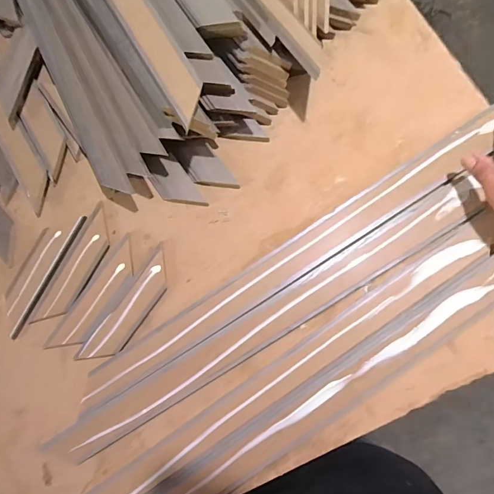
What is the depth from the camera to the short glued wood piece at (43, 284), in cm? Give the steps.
Edge pixels: (82, 216), (10, 338)
Real span across the view ≈ 20.2 cm
Span in pixels = √((82 - 10)² + (338 - 216)²) = 142 px
Focal length ≈ 360 px
Distance from the camera = focal length · real span / span in pixels = 360 · 20.2 / 142 = 51.2 cm
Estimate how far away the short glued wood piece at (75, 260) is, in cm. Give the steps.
Edge pixels: (100, 206), (30, 323)
Real span across the view ≈ 18.7 cm
Span in pixels = √((100 - 30)² + (323 - 206)²) = 136 px
Distance from the camera = focal length · real span / span in pixels = 360 · 18.7 / 136 = 49.5 cm
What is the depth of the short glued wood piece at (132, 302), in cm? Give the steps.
Edge pixels: (161, 246), (76, 359)
Real span across the view ≈ 18.3 cm
Span in pixels = √((161 - 76)² + (359 - 246)²) = 141 px
Distance from the camera = focal length · real span / span in pixels = 360 · 18.3 / 141 = 46.7 cm
